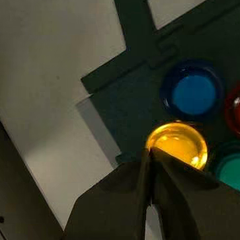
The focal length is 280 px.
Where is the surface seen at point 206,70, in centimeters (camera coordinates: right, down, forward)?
(4.2, -2.4, 13.3)

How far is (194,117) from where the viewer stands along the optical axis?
13.8 cm

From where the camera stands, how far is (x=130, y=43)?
0.143 m

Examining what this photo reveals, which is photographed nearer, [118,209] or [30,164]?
[118,209]

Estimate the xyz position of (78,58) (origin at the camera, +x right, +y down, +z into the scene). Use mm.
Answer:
(-35, -53, 239)

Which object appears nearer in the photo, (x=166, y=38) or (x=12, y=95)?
(x=166, y=38)

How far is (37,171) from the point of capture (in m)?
0.274

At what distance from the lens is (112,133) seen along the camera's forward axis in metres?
0.156

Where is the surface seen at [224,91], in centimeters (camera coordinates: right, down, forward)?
(5.2, -1.4, 13.6)

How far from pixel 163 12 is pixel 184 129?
0.118 metres

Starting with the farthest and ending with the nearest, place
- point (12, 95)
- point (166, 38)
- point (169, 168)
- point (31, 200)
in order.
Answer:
1. point (31, 200)
2. point (12, 95)
3. point (166, 38)
4. point (169, 168)

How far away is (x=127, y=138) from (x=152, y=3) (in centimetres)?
12.2

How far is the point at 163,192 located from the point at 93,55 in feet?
0.539

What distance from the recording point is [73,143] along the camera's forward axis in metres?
0.258

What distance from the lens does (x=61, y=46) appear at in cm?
24.1

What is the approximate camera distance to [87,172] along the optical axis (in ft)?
0.860

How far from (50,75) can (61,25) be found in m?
0.044

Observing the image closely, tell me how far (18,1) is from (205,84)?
188 mm

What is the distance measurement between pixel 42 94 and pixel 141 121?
0.440 feet

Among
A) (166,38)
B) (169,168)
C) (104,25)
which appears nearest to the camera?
(169,168)

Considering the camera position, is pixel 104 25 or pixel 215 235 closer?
pixel 215 235

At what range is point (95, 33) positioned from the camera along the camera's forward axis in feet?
0.758

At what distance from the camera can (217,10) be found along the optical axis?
0.130 meters
